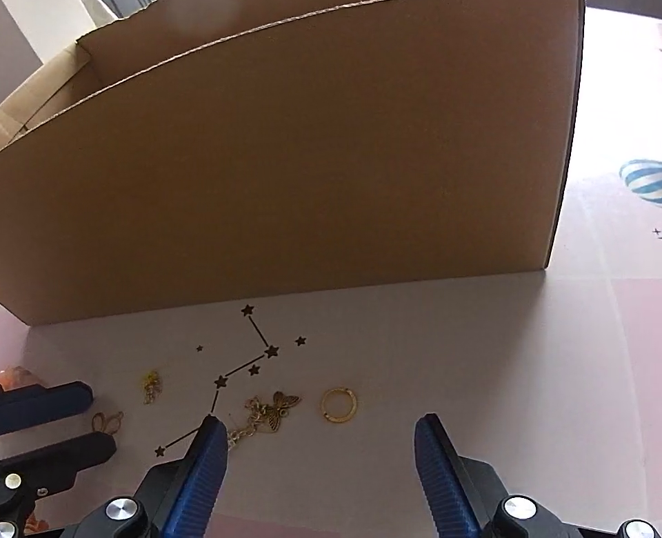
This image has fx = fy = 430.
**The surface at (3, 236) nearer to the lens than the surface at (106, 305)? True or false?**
true

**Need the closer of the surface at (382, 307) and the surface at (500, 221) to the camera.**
The surface at (500, 221).

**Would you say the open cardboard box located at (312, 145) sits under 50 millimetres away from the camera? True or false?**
false

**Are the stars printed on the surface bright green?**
No, the printed stars are dark, not bright green.

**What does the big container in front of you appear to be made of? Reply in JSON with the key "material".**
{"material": "cardboard"}

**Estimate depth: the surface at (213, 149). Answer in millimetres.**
About 119 millimetres.

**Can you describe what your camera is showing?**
A large brown box stands on a pale surface printed with dark stars joined by lines, with a few small gold-coloured pieces of jewellery in front of it and dark gripper fingers at the bottom edge.

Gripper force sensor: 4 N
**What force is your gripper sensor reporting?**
4 N

